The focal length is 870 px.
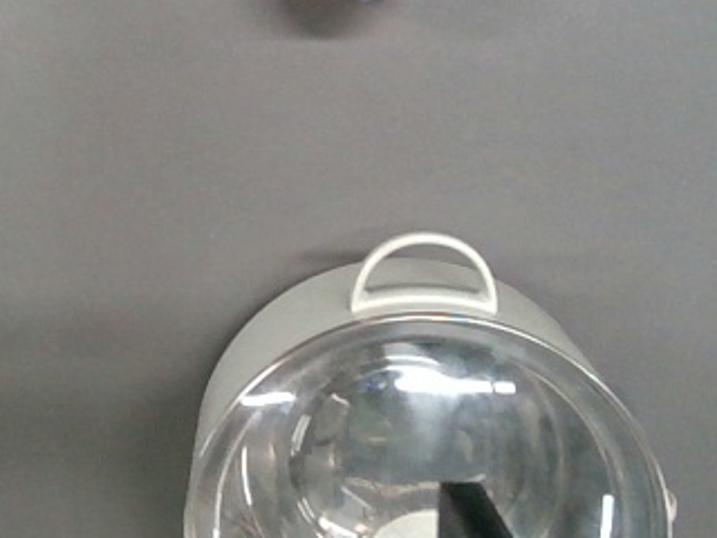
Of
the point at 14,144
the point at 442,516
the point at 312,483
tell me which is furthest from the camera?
the point at 312,483

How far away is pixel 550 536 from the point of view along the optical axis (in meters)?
0.550

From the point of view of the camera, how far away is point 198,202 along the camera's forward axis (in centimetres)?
53.7

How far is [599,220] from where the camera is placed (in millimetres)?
565

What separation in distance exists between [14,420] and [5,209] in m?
0.141

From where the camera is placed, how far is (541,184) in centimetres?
55.7

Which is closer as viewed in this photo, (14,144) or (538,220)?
(14,144)

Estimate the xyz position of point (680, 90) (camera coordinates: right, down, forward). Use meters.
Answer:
(0.192, -0.109, 0.552)

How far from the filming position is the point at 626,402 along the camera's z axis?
0.593 meters

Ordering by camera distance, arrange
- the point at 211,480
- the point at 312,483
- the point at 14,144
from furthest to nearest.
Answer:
the point at 312,483
the point at 14,144
the point at 211,480

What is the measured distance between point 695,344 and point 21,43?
1.521 ft

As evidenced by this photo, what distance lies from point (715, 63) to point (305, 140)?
250 mm

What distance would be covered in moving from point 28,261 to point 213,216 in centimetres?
12.4

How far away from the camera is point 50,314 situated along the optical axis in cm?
54.2

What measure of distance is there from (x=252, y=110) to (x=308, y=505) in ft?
0.809

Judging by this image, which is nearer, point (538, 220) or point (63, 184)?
point (63, 184)

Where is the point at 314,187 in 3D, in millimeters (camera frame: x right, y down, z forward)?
(-28, -51, 543)

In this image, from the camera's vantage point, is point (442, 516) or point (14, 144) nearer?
point (442, 516)

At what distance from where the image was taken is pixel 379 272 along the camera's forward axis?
477 millimetres

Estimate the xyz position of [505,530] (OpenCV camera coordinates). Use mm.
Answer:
(21, 39, 138)

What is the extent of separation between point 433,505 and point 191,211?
0.780 ft

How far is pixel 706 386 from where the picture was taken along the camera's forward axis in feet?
1.951

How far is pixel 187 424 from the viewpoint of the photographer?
0.568 metres
